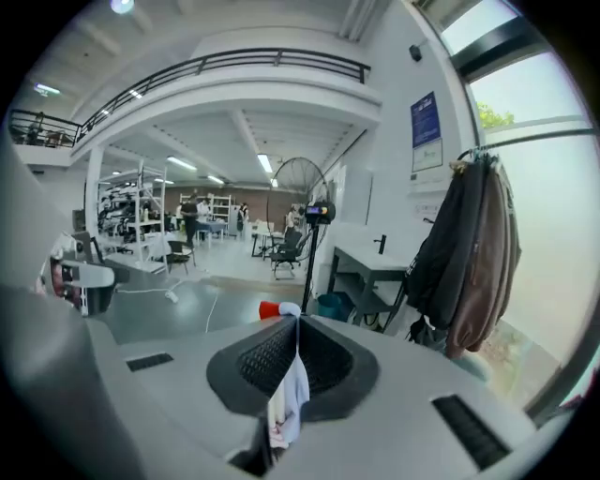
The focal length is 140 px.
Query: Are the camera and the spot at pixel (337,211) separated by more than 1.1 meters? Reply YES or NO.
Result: YES
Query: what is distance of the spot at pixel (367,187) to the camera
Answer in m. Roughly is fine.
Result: 1.6
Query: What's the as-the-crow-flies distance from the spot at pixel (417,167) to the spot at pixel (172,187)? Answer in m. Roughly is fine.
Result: 7.0
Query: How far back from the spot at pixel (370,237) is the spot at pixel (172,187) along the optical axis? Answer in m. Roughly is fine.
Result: 2.7
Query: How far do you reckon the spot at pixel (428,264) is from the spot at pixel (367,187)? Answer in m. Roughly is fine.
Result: 1.4
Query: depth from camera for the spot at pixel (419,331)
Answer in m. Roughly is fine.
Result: 0.6
